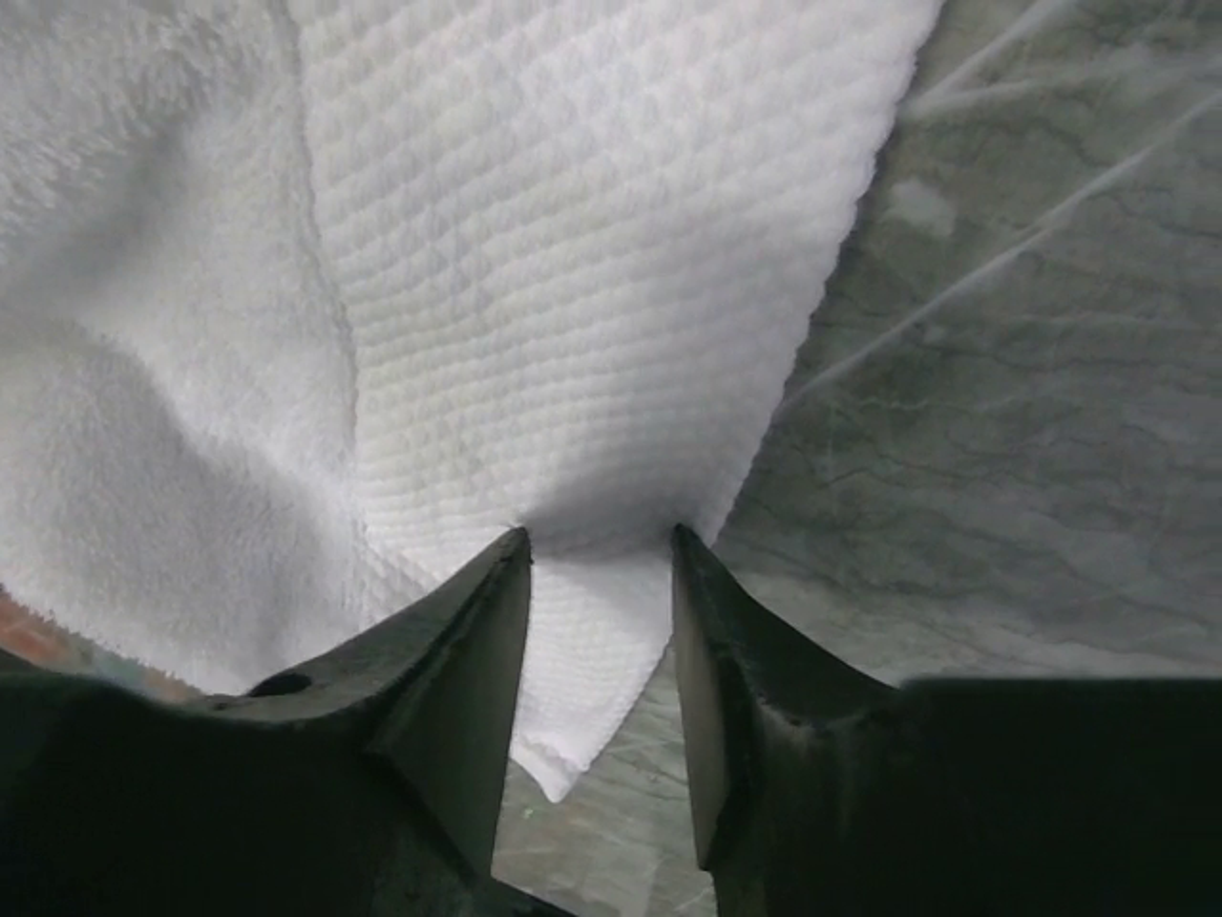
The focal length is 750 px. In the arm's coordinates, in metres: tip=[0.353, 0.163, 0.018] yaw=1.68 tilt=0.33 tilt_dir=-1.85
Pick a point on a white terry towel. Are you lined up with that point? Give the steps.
White terry towel: at (379, 285)
Spot straight below the gripper: (599, 548)
Offset right in the image ≈ -0.035 m
Offset up in the image ≈ 0.053 m
Image right, in the arm's axes = (cos(yaw), sin(yaw)) = (cos(1.68), sin(1.68)) = (-0.109, 0.994)
Image up, in the arm's axes = (-sin(yaw), cos(yaw)) = (-0.994, -0.109)
Move = offset right * image right + offset up * image up = -0.035 * (-0.109, 0.994) + 0.053 * (-0.994, -0.109) = (-0.049, -0.041) m
Target = tip + move = (0.353, 0.163) + (-0.049, -0.041) = (0.304, 0.122) m
Distance to move = sqrt((-0.049)^2 + (-0.041)^2) = 0.064 m
Lined up (within 0.02 m)? 0.064 >= 0.02, so no
